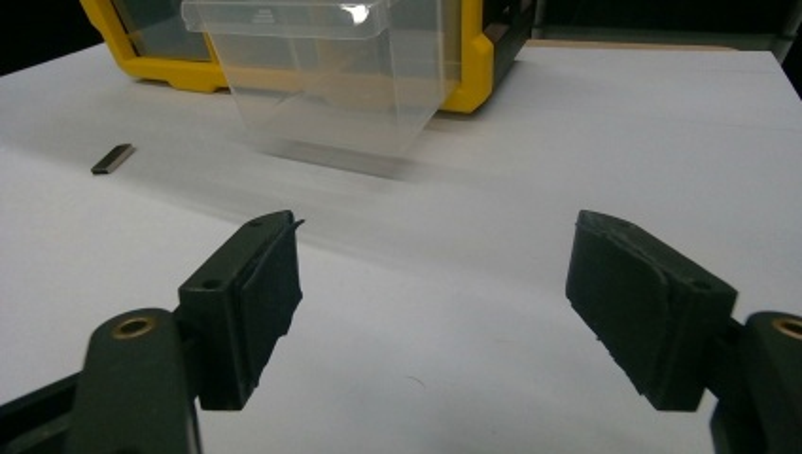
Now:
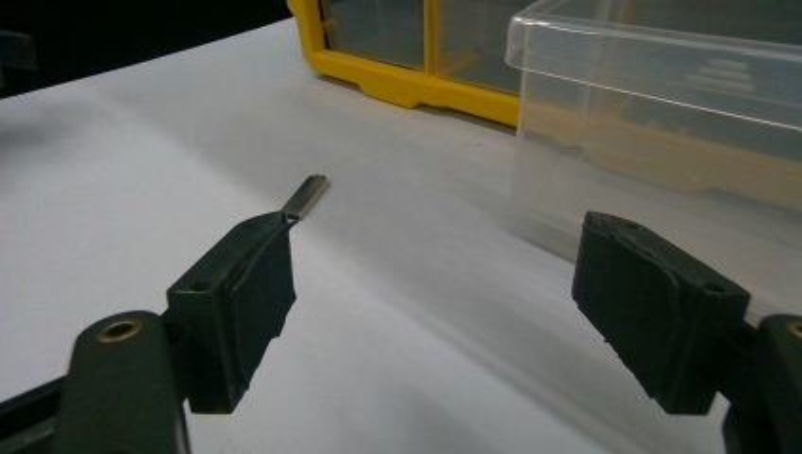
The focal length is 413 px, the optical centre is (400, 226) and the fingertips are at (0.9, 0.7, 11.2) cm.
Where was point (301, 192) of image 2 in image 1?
[109, 156]
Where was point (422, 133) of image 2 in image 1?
[218, 108]
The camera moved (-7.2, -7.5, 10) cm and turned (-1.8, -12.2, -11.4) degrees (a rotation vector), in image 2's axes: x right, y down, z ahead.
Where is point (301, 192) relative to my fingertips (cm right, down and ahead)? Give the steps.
In image 1: (109, 156)
Lens distortion: small
Corrected for the turn = (109, 156) rotated by (1.8, 12.2, 11.4) degrees = (241, 109)
Disparity in y = 109 − 192 = -83 px
Pixels from centre = 109 − 226 = -117 px
Depth = (focal length × move down − pixels from centre × move ahead) / disparity = (413 × (-7.5) − (-117) × 10) / (-83) = (-3097.5 − (-1170)) / (-83) = -1927.5 / (-83) = 23.2 cm
Right of the camera = (x − centre x) × depth / focal length = (301 − 400) × 23.2 / 413 = -5.6 cm
Down from the camera = (y − centre y) × depth / focal length = (192 − 226) × 23.2 / 413 = -1.9 cm
Offset = (right, down, depth) − fingertips = (-5.6, -1.9, 23.2) − (0.9, 0.7, 11.2) = (-6.5, -2.6, 12.0) cm
Between the fingers? no
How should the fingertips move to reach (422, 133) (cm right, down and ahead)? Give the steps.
In image 1: (218, 108)
Lens distortion: small
Corrected for the turn = (218, 108) rotated by (1.8, 12.2, 11.4) degrees = (340, 78)
Disparity in x = 340 − 422 = -82 px
Pixels from centre = 340 − 400 = -60 px
Depth = (focal length × move right − pixels from centre × move ahead) / disparity = (413 × (-7.2) − (-60) × 10) / (-82) = (-2973.6 − (-600)) / (-82) = -2373.6 / (-82) = 28.9 cm
Right of the camera = (x − centre x) × depth / focal length = (422 − 400) × 28.9 / 413 = 1.5 cm
Down from the camera = (y − centre y) × depth / focal length = (133 − 226) × 28.9 / 413 = -6.5 cm
Offset = (right, down, depth) − fingertips = (1.5, -6.5, 28.9) − (0.9, 0.7, 11.2) = (0.6, -7.2, 17.7) cm
Between the fingers? no
